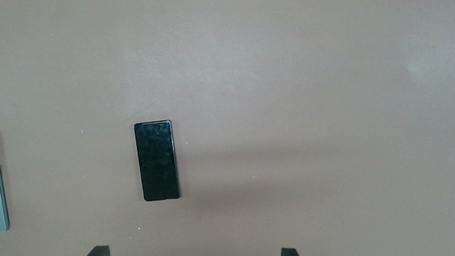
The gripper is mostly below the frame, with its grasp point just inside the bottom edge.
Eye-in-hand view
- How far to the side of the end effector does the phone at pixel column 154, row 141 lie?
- left: 108mm
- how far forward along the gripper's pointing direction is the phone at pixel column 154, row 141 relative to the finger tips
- 408mm
